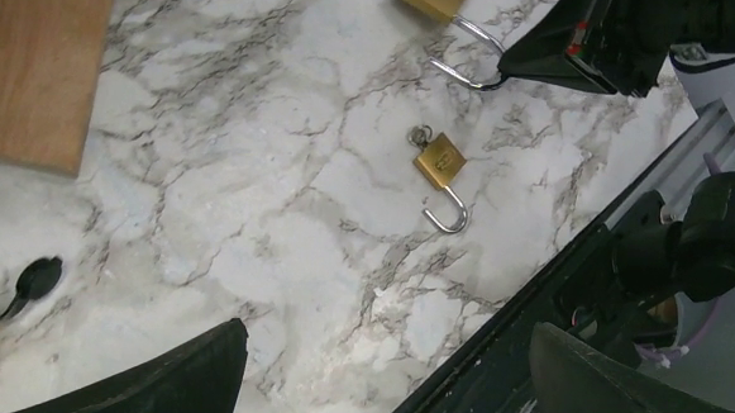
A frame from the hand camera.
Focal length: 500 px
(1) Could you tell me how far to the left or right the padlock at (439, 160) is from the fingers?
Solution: 3.1 cm right
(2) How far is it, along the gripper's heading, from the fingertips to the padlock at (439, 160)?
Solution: 23.2 cm
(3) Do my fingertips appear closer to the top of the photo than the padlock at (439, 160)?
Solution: no
